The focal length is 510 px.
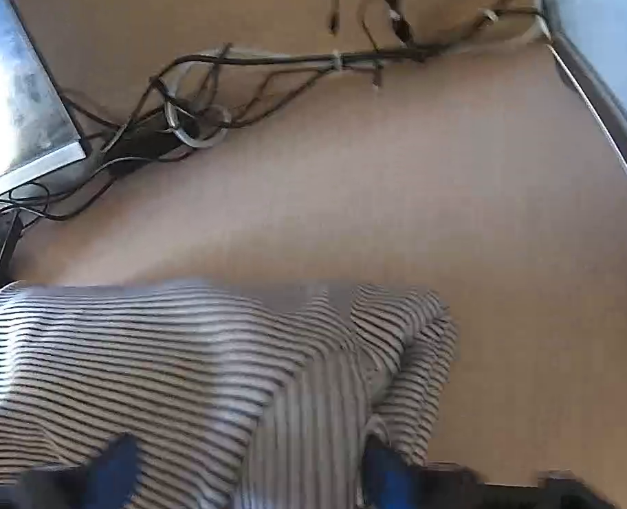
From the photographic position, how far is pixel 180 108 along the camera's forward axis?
505 millimetres

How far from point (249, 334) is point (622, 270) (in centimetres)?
19.8

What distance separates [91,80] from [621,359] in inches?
23.60

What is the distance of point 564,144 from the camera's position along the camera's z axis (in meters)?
0.324

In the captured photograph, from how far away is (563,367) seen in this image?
0.213 meters

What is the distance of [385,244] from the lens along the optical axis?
1.046 ft

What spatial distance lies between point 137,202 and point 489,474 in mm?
441

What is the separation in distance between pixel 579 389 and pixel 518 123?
0.227 metres

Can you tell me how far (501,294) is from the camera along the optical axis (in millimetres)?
258

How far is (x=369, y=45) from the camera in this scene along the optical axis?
1.568ft

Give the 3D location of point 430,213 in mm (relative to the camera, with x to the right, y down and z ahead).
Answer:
(76, -27, 325)

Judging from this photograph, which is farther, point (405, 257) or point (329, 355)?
point (405, 257)

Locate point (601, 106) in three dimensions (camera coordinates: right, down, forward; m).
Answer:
(0.189, -0.101, 0.287)

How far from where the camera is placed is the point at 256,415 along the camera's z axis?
14.8 cm

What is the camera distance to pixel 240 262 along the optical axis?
364 mm

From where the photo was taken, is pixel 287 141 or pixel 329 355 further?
pixel 287 141

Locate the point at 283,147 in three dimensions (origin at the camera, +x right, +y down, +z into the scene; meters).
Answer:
(-0.026, -0.099, 0.466)

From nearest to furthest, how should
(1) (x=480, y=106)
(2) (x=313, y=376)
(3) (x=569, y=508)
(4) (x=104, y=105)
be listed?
(3) (x=569, y=508) < (2) (x=313, y=376) < (1) (x=480, y=106) < (4) (x=104, y=105)

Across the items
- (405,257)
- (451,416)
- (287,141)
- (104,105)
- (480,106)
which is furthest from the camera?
(104,105)

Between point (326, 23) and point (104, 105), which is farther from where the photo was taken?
point (104, 105)

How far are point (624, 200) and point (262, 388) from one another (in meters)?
0.245

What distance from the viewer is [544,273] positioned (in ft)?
0.837

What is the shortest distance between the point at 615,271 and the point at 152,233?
375 millimetres
